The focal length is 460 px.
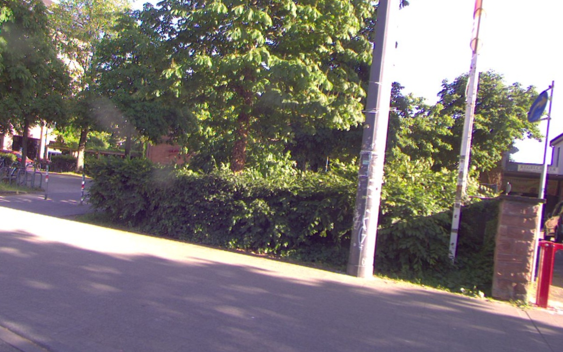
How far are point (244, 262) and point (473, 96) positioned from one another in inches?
195

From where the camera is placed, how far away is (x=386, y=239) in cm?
870

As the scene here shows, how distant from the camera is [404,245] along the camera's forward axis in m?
8.57

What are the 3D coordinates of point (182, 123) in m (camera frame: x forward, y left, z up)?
(25.31, 5.56, 2.78)

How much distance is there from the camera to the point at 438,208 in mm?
8796

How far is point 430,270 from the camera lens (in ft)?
28.4

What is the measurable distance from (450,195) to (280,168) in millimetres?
3816

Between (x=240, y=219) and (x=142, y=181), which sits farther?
(x=142, y=181)

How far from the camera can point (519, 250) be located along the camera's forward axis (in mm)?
7614

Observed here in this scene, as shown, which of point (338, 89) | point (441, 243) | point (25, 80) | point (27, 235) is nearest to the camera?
point (27, 235)

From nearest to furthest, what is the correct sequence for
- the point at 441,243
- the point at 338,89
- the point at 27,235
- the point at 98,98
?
1. the point at 27,235
2. the point at 441,243
3. the point at 338,89
4. the point at 98,98

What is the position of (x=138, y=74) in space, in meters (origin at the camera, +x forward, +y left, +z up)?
(26.14, 8.31, 5.71)

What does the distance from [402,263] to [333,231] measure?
135 centimetres

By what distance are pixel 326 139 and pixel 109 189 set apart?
436 inches

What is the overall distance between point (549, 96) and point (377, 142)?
10.6 ft

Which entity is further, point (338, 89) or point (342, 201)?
point (338, 89)

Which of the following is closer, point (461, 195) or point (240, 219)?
point (461, 195)

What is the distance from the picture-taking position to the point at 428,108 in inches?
1341

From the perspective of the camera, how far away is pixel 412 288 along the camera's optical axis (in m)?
7.74

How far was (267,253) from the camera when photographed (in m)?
9.27

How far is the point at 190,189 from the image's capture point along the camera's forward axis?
9.85 meters

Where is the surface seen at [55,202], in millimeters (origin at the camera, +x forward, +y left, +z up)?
(13325, 6886, -790)

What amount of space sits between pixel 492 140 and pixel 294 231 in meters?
27.8
